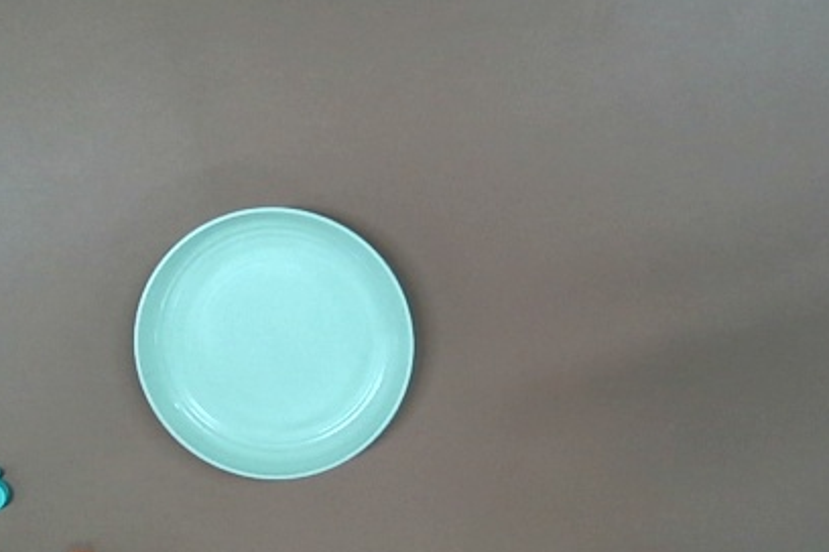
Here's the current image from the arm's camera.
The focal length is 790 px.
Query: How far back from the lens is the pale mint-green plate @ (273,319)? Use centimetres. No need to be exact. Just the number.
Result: 57
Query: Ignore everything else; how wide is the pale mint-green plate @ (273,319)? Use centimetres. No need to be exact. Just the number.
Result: 20
